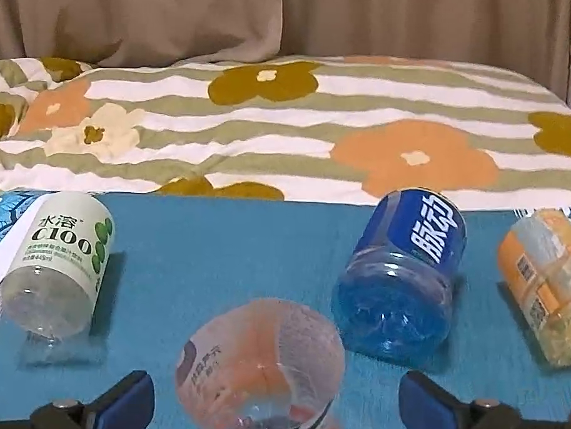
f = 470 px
Which direction, left or right, in the image should the orange cup at pixel (264, 399) be carried to place it onto the blue cup at pixel (403, 283)?
Options: right | left
right
A caption banner slides in from one edge of the photo. From which edge, bottom or top, must it come to cover the blue cup at pixel (403, 283) before the orange cup at pixel (264, 399)?
Options: bottom | top
top
If the yellow cup at pixel (556, 287) were nudged slightly to the left in the image, would the gap between it and the blue cup at pixel (403, 283) in the photo shrink?
Options: no | yes
yes
Which direction, right or left in the image, do you nudge the yellow cup at pixel (556, 287) to move it nearer the orange cup at pixel (264, 399)?
Options: right | left
left
